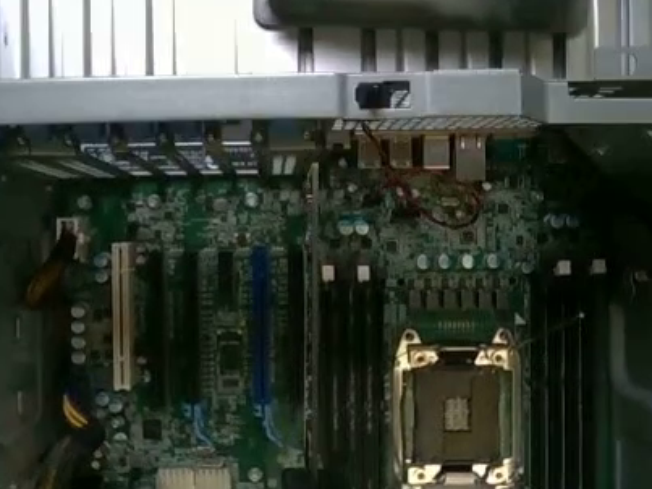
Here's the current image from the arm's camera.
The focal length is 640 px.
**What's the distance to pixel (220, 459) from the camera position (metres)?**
I'd estimate 0.379m.

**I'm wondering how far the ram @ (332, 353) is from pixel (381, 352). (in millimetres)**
Roughly 29mm in a straight line.

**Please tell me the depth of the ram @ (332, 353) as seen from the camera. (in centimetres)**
Depth: 38.2cm.

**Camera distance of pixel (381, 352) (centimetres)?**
It's 38.4cm away.

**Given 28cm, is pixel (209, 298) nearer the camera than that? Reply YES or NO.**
NO

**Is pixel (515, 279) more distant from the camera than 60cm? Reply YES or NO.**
NO

